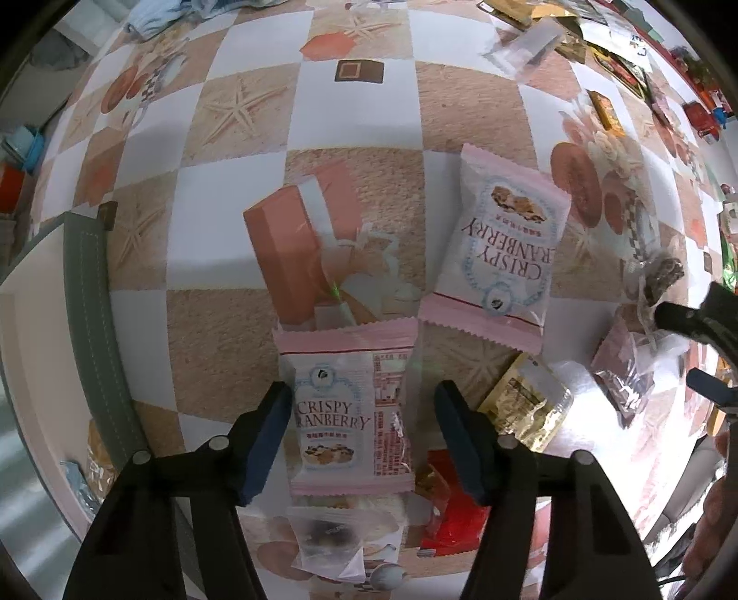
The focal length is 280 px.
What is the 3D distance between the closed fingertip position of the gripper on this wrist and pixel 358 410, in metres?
0.036

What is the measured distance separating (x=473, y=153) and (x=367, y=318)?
0.236 ft

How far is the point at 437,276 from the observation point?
0.093 meters

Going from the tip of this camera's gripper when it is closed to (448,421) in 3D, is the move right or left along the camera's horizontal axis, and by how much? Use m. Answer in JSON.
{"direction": "right", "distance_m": 0.028}

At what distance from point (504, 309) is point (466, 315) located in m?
0.015

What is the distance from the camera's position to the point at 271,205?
0.090 meters

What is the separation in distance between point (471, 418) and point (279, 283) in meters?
0.076

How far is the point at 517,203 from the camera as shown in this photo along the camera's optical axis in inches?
3.44

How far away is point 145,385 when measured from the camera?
0.314 ft

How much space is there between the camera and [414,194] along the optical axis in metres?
0.090

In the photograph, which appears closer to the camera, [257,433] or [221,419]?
[257,433]

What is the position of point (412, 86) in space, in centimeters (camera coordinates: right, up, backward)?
(1.9, 8.8, -8.3)

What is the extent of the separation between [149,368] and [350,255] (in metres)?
0.097

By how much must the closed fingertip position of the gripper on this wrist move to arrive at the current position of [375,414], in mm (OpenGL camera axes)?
(4, 0, 35)

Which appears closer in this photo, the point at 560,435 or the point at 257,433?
the point at 257,433

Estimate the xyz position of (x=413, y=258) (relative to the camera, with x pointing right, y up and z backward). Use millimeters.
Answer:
(17, 19, -93)

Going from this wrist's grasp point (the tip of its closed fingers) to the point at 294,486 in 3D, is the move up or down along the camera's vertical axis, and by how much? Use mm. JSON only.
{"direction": "down", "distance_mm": 36}

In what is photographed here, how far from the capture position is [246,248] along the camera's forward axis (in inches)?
3.60

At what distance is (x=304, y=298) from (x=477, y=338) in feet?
0.203

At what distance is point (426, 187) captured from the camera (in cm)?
8.9

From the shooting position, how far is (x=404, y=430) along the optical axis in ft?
0.319

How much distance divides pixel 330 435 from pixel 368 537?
0.205 ft

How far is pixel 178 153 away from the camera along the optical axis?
8.6 cm

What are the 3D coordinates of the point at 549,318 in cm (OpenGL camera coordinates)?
(7.1, -0.2, -9.2)

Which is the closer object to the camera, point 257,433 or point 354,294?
point 257,433
